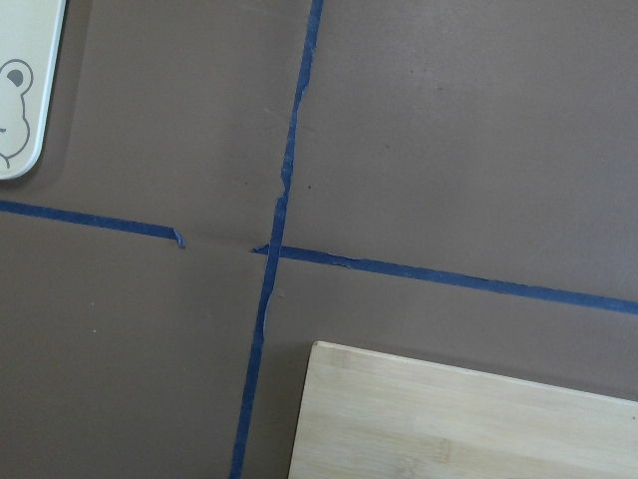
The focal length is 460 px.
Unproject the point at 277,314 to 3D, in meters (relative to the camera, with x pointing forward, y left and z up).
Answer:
(0.391, 0.036, -0.065)

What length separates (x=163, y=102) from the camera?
409mm

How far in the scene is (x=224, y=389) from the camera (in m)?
0.390

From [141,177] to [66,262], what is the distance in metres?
0.100

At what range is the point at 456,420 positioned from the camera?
0.363 m

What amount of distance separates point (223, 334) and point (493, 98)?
0.999 ft

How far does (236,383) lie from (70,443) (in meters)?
0.155

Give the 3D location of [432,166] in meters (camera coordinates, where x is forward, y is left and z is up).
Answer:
(0.390, -0.095, 0.061)

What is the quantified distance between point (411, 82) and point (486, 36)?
7.5 cm

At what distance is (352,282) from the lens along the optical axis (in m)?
0.388

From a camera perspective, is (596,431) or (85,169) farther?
(85,169)

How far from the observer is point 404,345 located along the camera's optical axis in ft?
1.253

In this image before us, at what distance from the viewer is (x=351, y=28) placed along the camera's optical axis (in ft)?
1.318

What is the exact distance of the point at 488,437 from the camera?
0.361 m

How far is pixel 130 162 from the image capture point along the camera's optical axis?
1.335 feet

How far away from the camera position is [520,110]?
38.8 centimetres

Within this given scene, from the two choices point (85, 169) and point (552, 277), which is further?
point (85, 169)

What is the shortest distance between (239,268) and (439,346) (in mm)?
179

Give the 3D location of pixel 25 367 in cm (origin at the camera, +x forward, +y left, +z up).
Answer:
(40.2, 25.8, -11.4)

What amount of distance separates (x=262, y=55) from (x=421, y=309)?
259mm
